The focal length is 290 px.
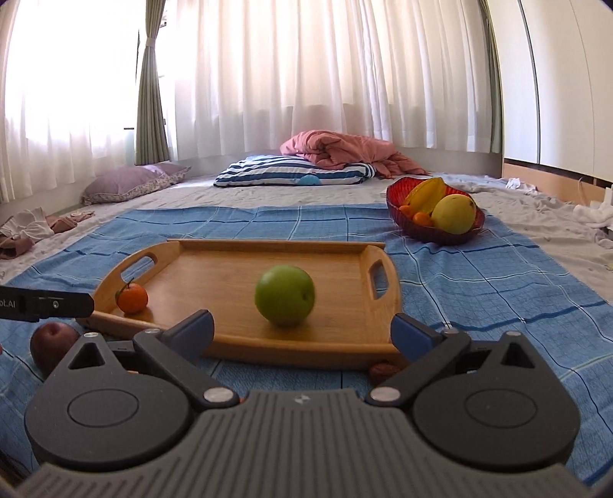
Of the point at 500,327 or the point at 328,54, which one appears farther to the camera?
the point at 328,54

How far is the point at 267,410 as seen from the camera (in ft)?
0.171

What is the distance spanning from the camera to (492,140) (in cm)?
148.4

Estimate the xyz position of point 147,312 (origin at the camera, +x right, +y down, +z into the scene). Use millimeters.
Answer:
(-184, 80, 296)

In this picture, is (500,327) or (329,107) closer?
(500,327)

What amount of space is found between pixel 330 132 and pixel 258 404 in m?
1.307

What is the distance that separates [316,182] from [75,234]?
92.3cm

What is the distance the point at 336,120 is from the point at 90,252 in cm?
151.4

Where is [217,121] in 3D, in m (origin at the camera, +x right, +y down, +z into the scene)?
(-0.558, -0.802, 1.685)

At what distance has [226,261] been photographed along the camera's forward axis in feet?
1.405

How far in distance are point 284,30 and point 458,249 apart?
170.3 cm

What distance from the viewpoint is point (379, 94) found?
59.41 inches

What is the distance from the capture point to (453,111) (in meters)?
1.484

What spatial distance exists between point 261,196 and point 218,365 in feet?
2.693

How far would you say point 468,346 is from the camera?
0.248 ft

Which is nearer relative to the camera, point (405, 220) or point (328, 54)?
point (405, 220)

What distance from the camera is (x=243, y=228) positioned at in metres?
0.604

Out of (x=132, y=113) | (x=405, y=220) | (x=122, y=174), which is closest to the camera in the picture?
(x=405, y=220)

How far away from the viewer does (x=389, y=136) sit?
5.166ft

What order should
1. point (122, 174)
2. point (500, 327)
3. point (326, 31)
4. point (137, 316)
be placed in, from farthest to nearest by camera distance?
point (326, 31) → point (122, 174) → point (137, 316) → point (500, 327)

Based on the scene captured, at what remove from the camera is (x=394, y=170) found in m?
1.457

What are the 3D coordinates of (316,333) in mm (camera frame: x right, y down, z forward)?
(12, 85, 264)

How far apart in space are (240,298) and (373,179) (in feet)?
3.673
